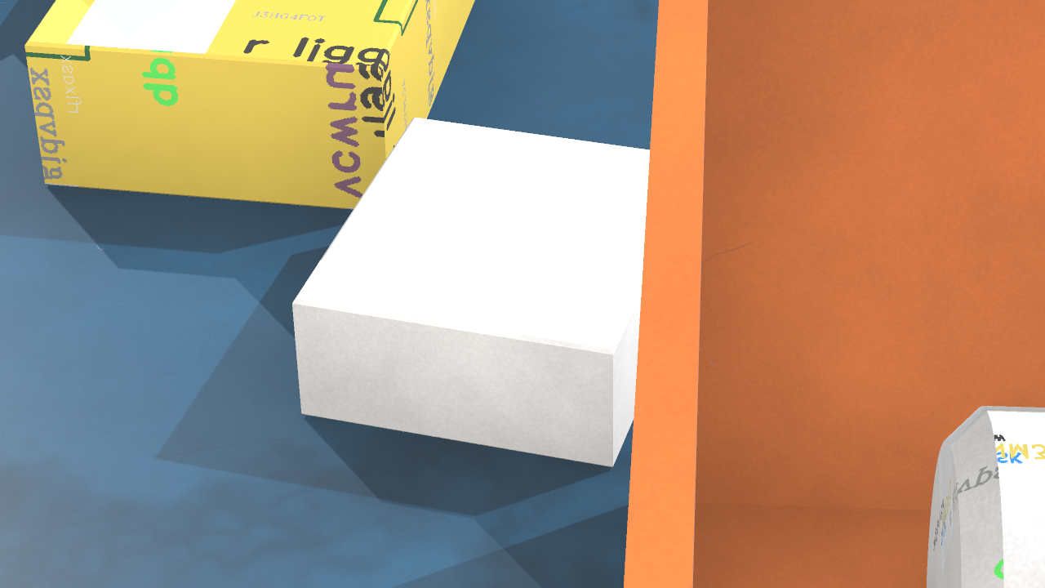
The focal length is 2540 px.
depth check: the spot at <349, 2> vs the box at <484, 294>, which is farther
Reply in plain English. It would be the spot at <349, 2>.
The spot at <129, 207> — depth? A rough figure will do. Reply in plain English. I'd estimate 63 centimeters.
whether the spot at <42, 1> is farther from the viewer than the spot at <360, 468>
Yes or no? Yes
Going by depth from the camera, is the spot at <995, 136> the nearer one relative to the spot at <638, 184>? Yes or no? Yes
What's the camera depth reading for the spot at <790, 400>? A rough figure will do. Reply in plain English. Maybe 51 centimeters.
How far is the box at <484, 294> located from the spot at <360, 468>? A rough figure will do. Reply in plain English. It comes to 5 centimeters.
